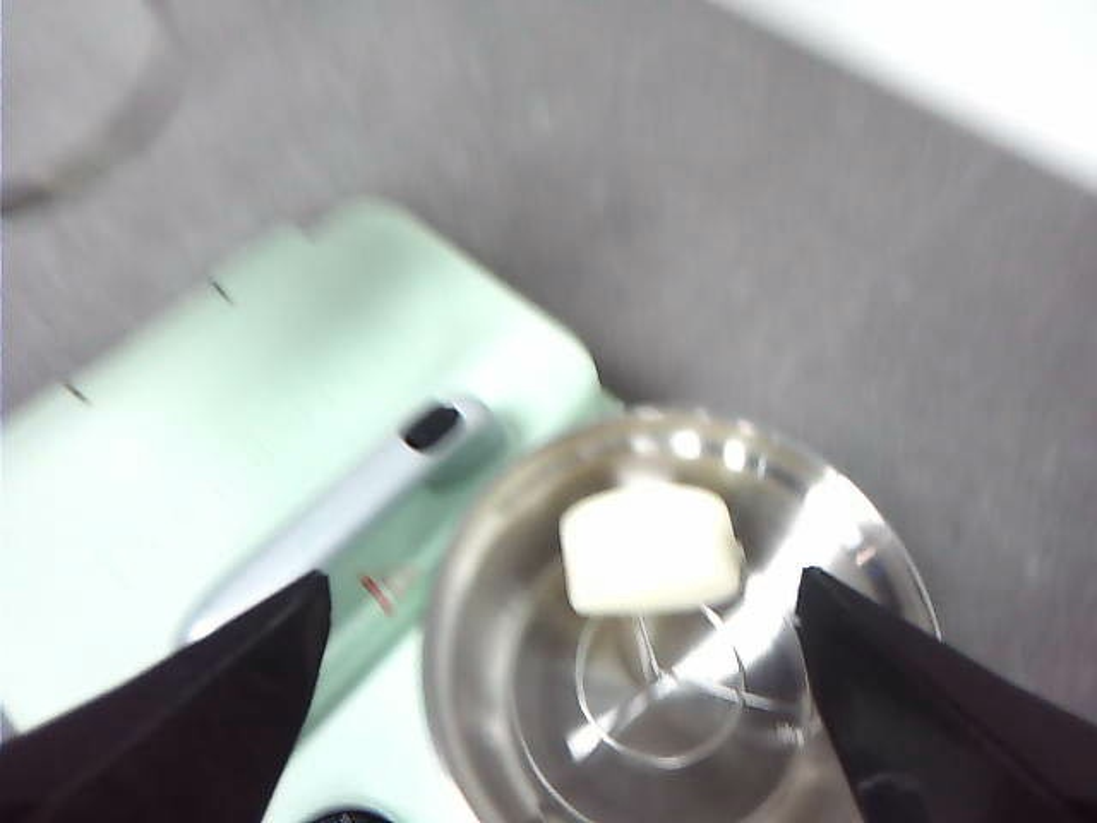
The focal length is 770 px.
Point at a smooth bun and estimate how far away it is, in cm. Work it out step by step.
Position in the image: (652, 546)
Opposite edges: (563, 554), (736, 541)
Size in the image = √((736 - 563)² + (554 - 541)²) = 173 px
Real size ≈ 6.1 cm
Distance = focal length × real size / size in the image = 770 × 6.1 / 173 = 27.2 cm
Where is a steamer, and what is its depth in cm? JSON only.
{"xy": [686, 652], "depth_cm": 28.0}
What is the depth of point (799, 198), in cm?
51.7
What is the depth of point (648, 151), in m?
0.538
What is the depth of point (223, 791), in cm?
9.2
